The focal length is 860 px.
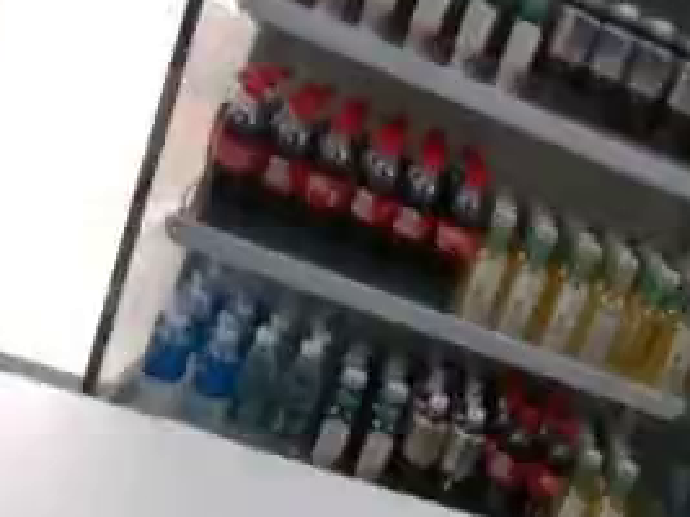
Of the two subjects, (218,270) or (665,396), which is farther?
(218,270)

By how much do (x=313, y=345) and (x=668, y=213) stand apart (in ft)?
2.50

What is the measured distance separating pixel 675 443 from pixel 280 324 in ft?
2.29

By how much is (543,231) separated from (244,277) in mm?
563

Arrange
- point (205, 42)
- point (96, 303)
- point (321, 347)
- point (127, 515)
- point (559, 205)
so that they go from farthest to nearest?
point (96, 303) → point (559, 205) → point (321, 347) → point (205, 42) → point (127, 515)

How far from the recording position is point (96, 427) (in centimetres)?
60.3

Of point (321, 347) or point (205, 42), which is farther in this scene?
point (321, 347)

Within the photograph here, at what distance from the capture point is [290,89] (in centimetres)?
149.8

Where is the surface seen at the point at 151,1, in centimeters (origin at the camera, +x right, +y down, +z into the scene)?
(-37.9, -52.4, 194.7)

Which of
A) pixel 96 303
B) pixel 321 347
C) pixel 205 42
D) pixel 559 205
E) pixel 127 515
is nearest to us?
pixel 127 515

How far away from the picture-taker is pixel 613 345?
1375mm

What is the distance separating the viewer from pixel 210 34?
4.288 feet

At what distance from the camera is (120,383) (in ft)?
4.84

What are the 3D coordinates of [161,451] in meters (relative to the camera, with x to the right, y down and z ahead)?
(-0.118, 0.129, 0.596)

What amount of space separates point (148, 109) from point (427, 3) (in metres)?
0.85

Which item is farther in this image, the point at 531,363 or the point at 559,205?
the point at 559,205

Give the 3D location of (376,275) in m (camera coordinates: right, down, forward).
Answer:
(0.054, 0.028, 1.394)

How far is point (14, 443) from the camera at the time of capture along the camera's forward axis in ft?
1.83

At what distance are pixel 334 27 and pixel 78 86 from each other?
853 millimetres

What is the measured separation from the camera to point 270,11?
53.05 inches

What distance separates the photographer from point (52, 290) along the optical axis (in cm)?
209.4

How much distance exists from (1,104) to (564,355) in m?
1.32

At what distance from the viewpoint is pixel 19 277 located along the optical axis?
209.6cm
